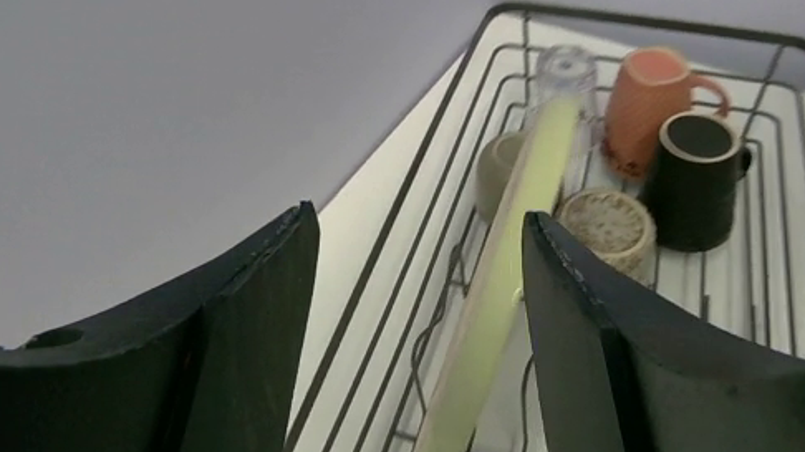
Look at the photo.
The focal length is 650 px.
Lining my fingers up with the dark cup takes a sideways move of 6.6 in to the right.
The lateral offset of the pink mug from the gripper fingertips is 6.0 in to the right.
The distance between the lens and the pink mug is 17.8 in.
